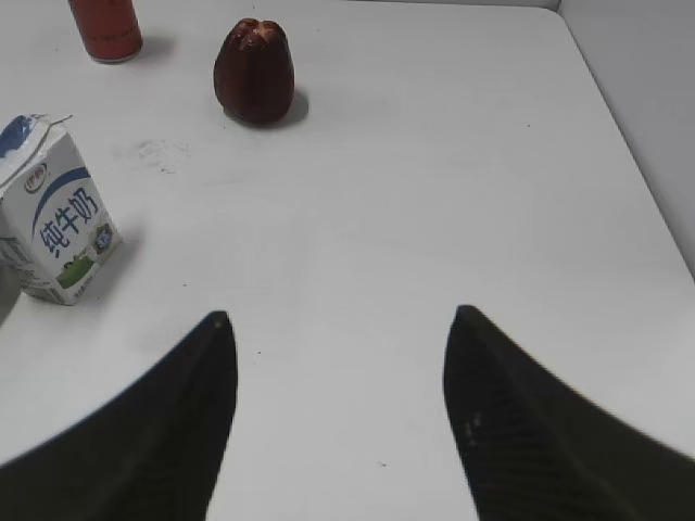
The straight-line distance between the surface at (267,230) and the red can at (105,24) is 254 mm.
Along the camera's viewing axis, the dark red wax apple at (254,71) is 394 mm out.
The camera's distance to the red can at (105,24) comes out to 463 mm.
In camera coordinates, the surface at (407,497) has a depth of 265 mm.
The depth of the surface at (267,230) is 369 mm.
